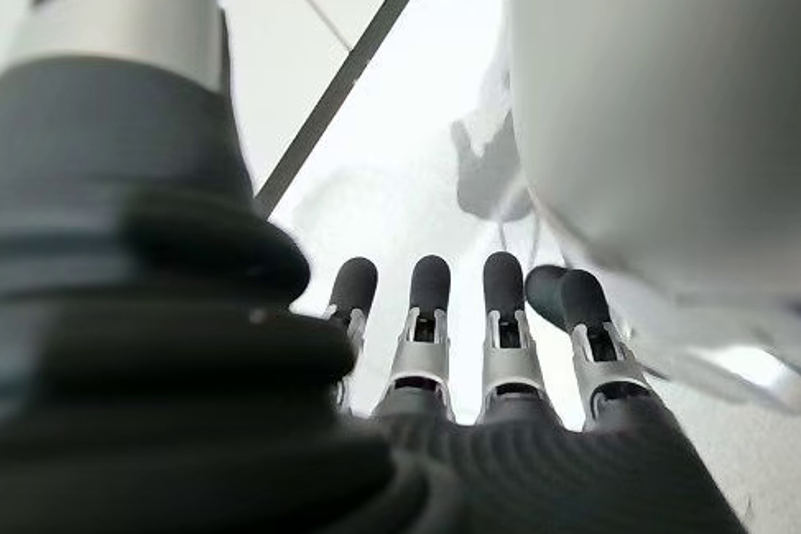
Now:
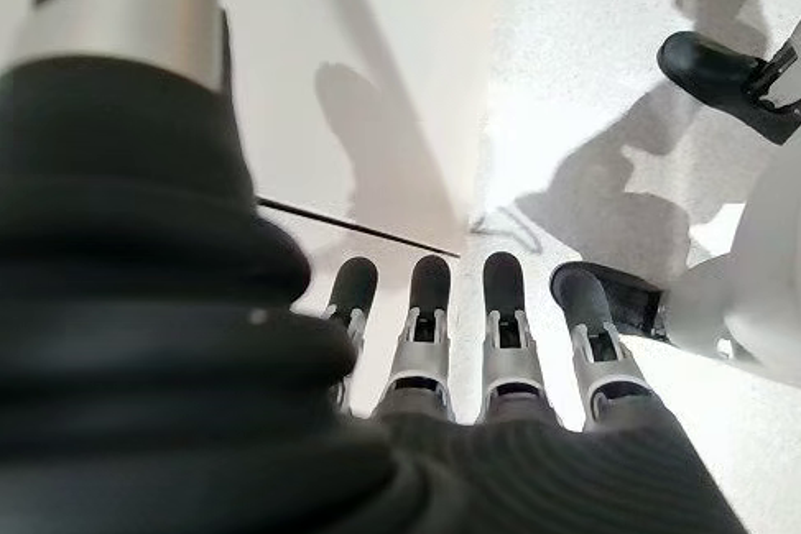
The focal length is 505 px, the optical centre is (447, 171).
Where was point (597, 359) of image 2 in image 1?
on the gripper
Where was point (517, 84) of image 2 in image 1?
out of view
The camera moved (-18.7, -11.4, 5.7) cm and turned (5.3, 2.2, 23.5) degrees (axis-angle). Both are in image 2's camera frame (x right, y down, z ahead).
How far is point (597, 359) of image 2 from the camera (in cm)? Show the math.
Same point in image 1: it moves with the camera, so can't triangulate
Estimated depth ≈ 10.9 cm
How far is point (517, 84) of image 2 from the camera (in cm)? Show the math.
Same point in image 1: out of view, so can't triangulate
Estimated depth ≈ 62.0 cm
